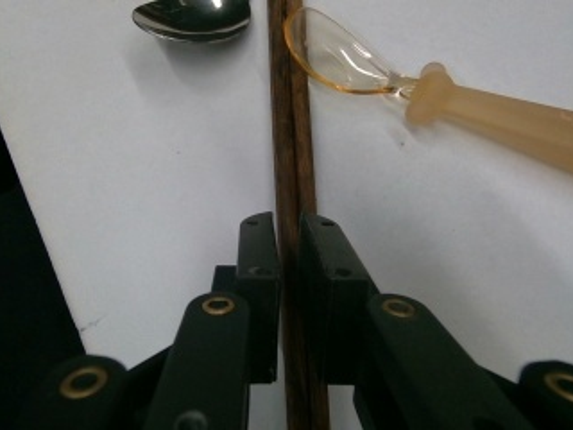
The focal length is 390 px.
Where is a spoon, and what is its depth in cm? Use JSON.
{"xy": [201, 22], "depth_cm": 13.5}
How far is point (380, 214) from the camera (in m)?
0.123
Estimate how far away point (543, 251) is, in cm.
11.9
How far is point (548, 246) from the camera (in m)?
0.120
